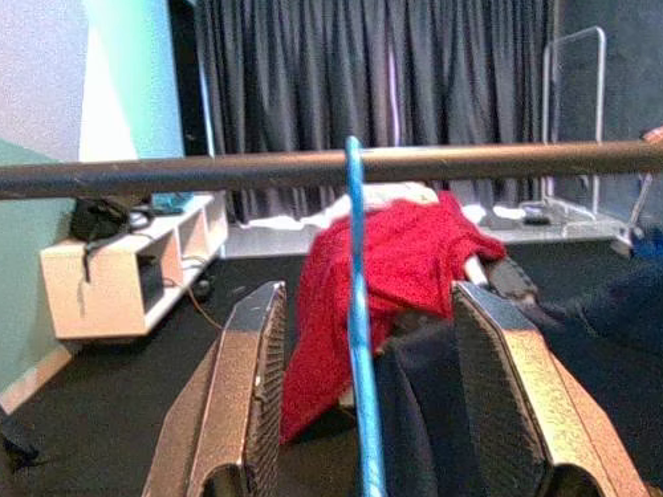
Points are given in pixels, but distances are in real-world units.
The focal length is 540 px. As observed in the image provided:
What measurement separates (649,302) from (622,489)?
0.828 ft

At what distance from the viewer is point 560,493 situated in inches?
2.73

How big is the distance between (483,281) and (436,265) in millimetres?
161

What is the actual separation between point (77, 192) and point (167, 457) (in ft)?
0.76

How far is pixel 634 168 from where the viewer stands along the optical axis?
266mm

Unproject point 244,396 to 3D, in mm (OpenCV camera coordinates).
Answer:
(-12, 21, 75)

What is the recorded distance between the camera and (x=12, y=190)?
0.26m

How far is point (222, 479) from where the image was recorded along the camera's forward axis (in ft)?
0.22

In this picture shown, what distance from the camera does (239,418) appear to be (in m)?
0.07

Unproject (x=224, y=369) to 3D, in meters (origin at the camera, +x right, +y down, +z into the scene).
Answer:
(-0.016, 0.018, 0.079)

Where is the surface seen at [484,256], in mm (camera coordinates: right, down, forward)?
(443, 21, 1553)

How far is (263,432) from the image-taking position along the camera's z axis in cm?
7.5

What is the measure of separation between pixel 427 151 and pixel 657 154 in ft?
0.37

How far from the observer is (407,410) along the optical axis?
359 millimetres

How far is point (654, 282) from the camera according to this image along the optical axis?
278 millimetres

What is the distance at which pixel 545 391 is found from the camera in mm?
76
